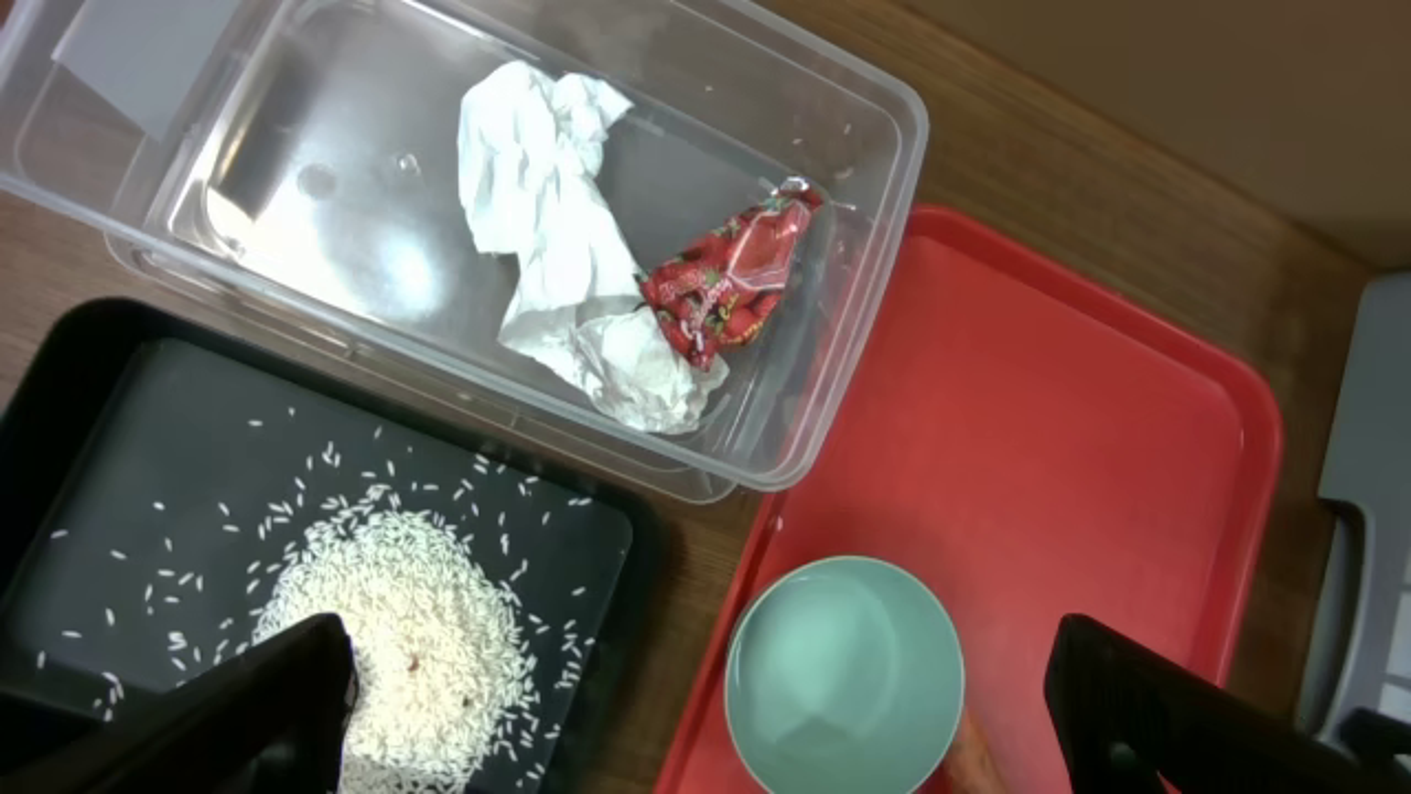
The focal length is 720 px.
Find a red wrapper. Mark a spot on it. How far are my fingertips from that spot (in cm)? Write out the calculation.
Where the fingertips would meet: at (699, 652), depth ≈ 9.5 cm
Red wrapper: at (713, 294), depth ≈ 35.3 cm
Forward = object depth - fingertip depth = 35.3 - 9.5 = 25.8 cm
Right of the fingertips ≈ 0.4 cm
Down from the fingertips ≈ -8.5 cm
Total distance = √(forward² + right² + down²) = √(25.8² + 0.4² + (-8.5)²) = 27.2 cm
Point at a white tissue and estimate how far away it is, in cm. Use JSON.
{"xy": [536, 122], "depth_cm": 33.4}
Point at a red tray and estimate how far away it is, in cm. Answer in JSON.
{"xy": [1046, 466], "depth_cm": 41.8}
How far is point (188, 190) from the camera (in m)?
0.34
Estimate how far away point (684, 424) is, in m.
0.32
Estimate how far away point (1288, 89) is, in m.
0.39
